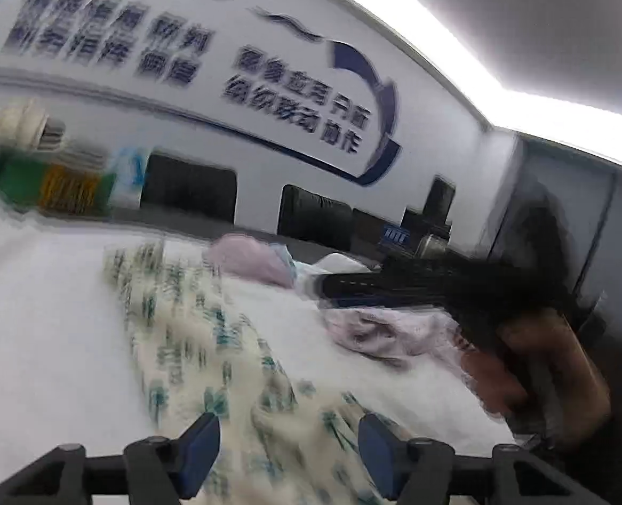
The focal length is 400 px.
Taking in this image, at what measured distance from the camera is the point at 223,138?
9.669ft

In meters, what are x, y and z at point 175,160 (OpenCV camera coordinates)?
(-0.670, -0.486, 1.895)

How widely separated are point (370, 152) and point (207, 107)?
167.6 cm

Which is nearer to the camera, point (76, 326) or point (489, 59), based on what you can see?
point (76, 326)

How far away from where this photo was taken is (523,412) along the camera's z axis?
23.7 centimetres

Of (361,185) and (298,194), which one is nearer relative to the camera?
(298,194)

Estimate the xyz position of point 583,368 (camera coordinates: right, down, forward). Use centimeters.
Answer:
(20.3, 7.4, 23.4)

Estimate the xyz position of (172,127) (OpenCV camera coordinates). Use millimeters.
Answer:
(-979, -949, 2684)

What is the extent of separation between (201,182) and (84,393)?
1.789 meters

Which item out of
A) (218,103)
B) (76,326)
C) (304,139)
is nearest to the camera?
(76,326)

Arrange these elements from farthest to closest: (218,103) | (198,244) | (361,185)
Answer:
(361,185)
(218,103)
(198,244)

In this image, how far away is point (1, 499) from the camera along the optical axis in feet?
0.156

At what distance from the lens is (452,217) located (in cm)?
483.1

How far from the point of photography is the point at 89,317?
0.371 m

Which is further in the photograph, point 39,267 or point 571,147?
point 571,147

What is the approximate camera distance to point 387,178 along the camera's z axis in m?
4.052

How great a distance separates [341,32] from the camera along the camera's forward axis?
10.401 feet

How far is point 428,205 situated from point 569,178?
6.074ft

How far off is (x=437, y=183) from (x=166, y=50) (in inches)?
129.74

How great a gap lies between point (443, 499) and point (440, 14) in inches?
157.60

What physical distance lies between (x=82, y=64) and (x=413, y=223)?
304.4 centimetres

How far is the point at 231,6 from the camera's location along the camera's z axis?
2.587 meters

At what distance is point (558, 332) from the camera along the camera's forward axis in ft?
0.752
